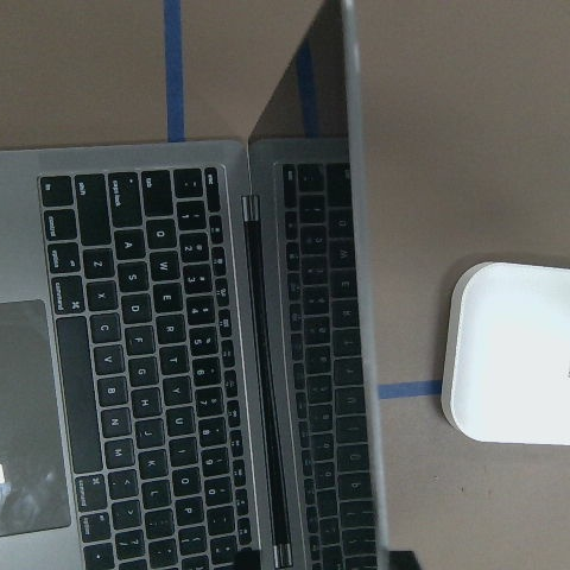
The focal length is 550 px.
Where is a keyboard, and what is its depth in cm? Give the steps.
Position in the image: (135, 240)
Edges: (62, 379), (237, 361)
Apparent size = √((237 - 62)² + (379 - 361)²) = 176 px
True size ≈ 10.3 cm
Depth = focal length × true size / apparent size = 550 × 10.3 / 176 = 32.2 cm
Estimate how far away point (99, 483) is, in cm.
33.1
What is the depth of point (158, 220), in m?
0.329
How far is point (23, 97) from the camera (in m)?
0.319
